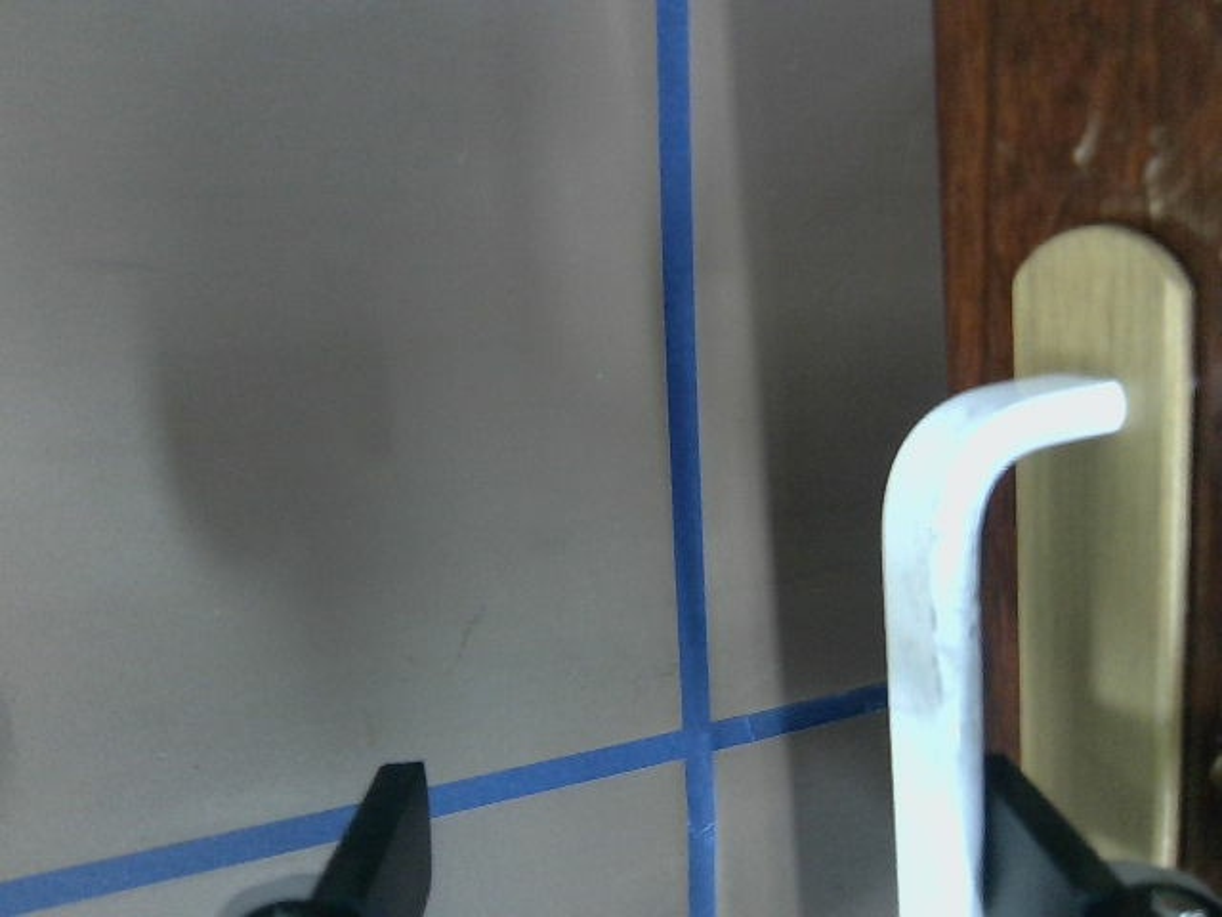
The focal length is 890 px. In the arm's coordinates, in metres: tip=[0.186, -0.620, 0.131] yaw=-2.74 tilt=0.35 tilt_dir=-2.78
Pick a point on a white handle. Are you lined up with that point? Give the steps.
White handle: at (965, 444)
Where the gripper would land: (512, 589)
Error right in the image: about 0.040 m
Error up in the image: about 0.061 m
Image right, in the arm's axes = (cos(yaw), sin(yaw)) = (cos(-2.74), sin(-2.74)) = (-0.920, -0.391)
Image up, in the arm's axes = (-sin(yaw), cos(yaw)) = (0.391, -0.920)
Move = error right * image right + error up * image up = 0.040 * (-0.920, -0.391) + 0.061 * (0.391, -0.920) = (-0.013, -0.072) m
Target = tip + move = (0.186, -0.620) + (-0.013, -0.072) = (0.173, -0.692) m
Length of the move = sqrt((-0.013)^2 + (-0.072)^2) = 0.073 m
Lined up (within 0.02 m)? 0.073 >= 0.02, so no
